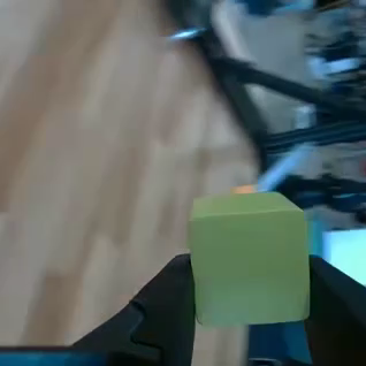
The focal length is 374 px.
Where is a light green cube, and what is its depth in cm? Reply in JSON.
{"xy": [249, 259], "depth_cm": 9.1}
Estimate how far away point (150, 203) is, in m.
0.41
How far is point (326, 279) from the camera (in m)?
0.09
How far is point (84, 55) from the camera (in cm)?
34.0
